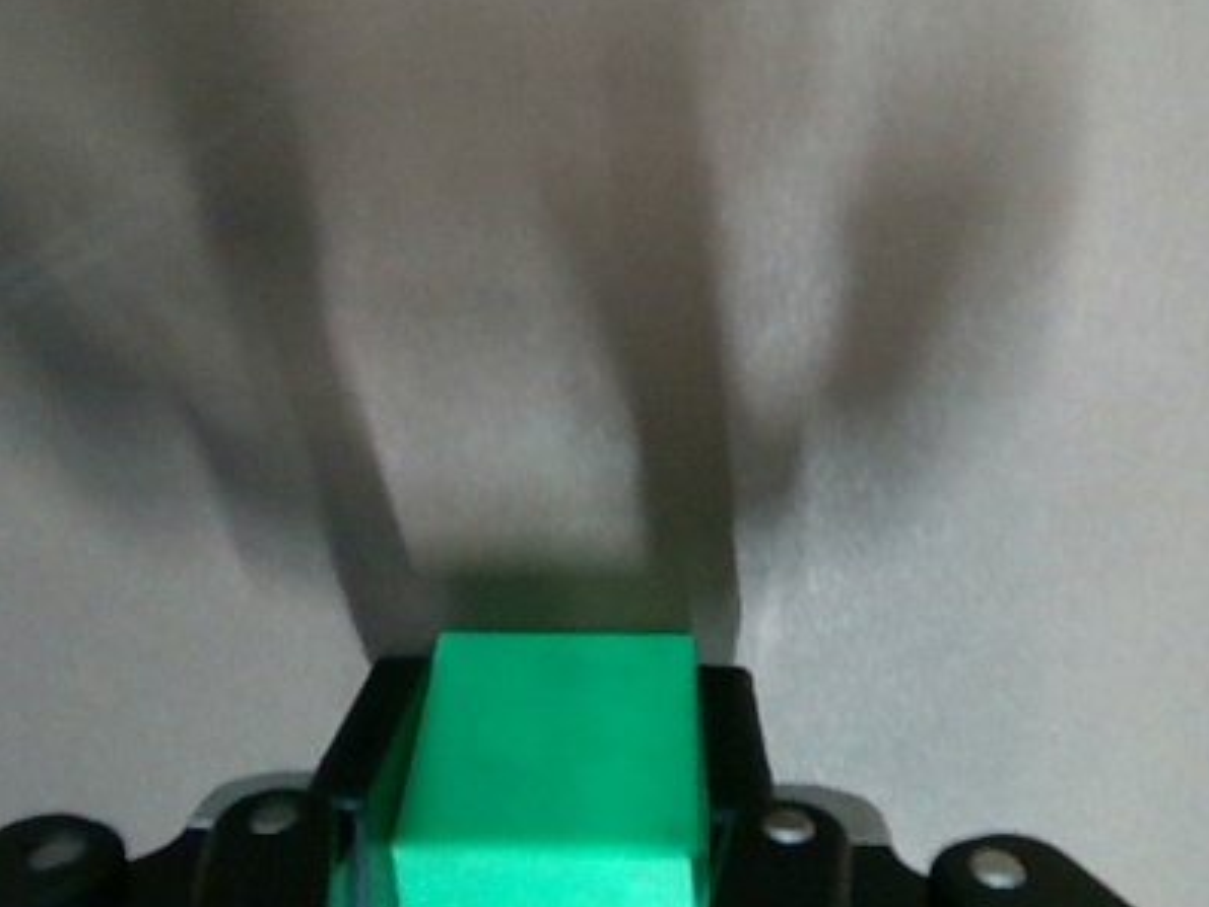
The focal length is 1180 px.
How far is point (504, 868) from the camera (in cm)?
12.0
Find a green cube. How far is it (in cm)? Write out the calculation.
Location: (552, 811)
Endpoints: (397, 836), (704, 836)
Size in pixels = 704 − 397 = 307 px
True size ≈ 3.2 cm
Depth = focal length × true size / size in pixels = 1180 × 3.2 / 307 = 12.3 cm
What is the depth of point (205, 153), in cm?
12.8
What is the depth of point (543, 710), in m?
0.137
